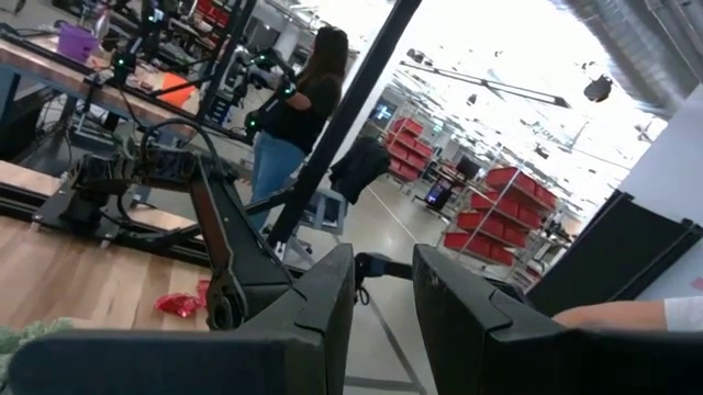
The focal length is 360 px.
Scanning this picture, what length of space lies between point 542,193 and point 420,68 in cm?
240.8

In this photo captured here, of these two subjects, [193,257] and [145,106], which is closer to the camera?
[193,257]

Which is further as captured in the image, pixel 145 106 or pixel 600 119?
pixel 600 119

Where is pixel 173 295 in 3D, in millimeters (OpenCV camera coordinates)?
(-319, 168, 624)

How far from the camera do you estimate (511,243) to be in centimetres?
458.5

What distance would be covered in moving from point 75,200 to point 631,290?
10.467ft

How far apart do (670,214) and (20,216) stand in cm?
347.3

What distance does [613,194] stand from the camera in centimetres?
297.4

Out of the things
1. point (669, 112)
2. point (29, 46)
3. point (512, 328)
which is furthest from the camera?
point (669, 112)

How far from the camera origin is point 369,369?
216.7cm

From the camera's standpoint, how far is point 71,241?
2.075ft

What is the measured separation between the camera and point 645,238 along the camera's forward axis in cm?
257.8

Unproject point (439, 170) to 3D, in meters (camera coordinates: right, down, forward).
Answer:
(1.322, -0.459, 5.465)

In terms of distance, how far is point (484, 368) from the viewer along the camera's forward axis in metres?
0.061

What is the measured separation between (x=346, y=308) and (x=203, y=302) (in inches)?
26.41

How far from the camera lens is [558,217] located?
4417 mm

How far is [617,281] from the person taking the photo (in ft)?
8.485
